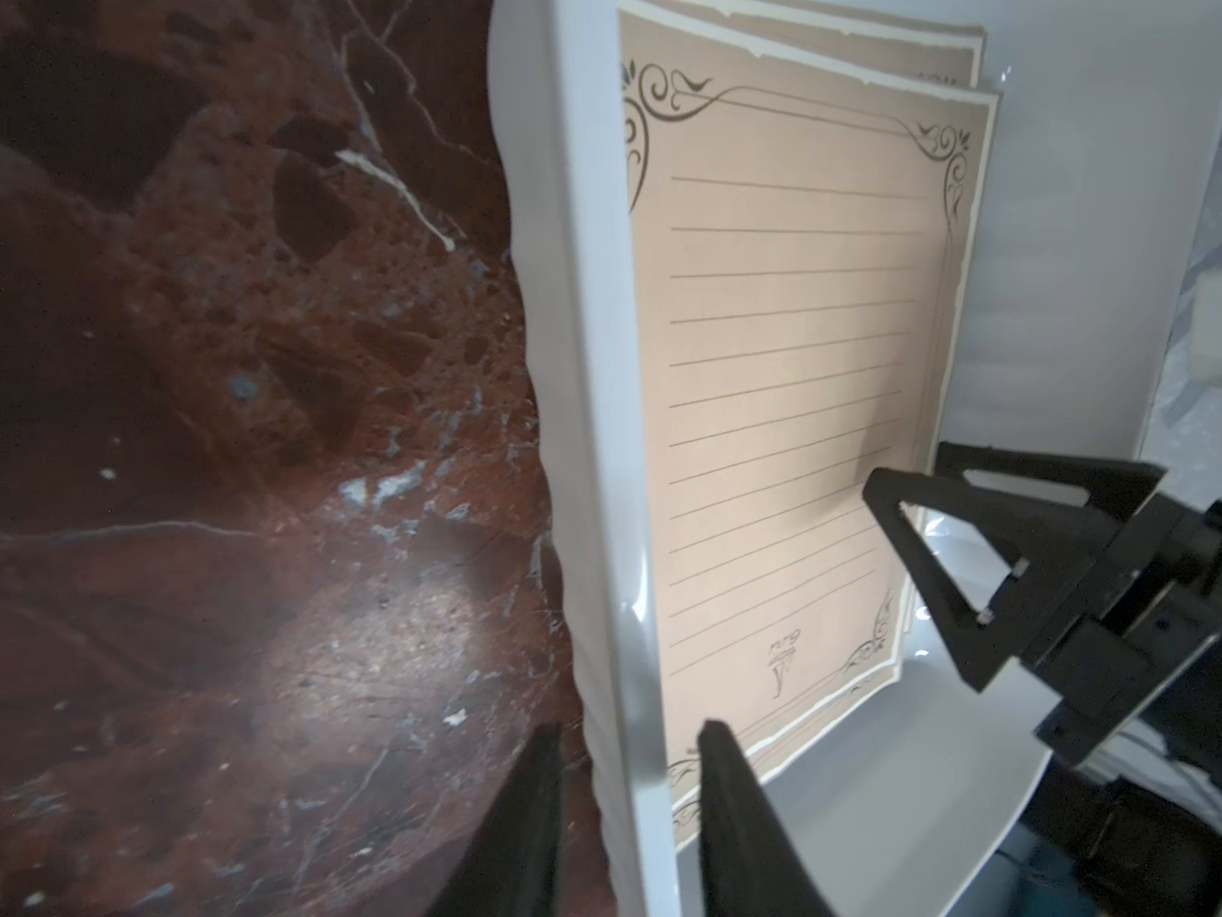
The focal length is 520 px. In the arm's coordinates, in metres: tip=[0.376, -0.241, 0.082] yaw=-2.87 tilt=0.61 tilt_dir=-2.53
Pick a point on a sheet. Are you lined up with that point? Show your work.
Sheet: at (805, 164)
Spot straight below the gripper: (503, 585)
Error right in the picture ≈ 0.105 m
Error up in the picture ≈ 0.114 m
Picture right, in the arm's axes = (cos(yaw), sin(yaw)) = (cos(-2.87), sin(-2.87)) = (-0.963, -0.268)
Picture up, in the arm's axes = (-sin(yaw), cos(yaw)) = (0.268, -0.963)
Move = error right × picture right + error up × picture up = 0.105 × (-0.963, -0.268) + 0.114 × (0.268, -0.963) = (-0.071, -0.138) m
Target = tip + move = (0.376, -0.241) + (-0.071, -0.138) = (0.305, -0.379) m
Distance to move = √((-0.071)² + (-0.138)²) = 0.155 m
Lined up (within 0.02 m)? 0.155 ≥ 0.02, so no
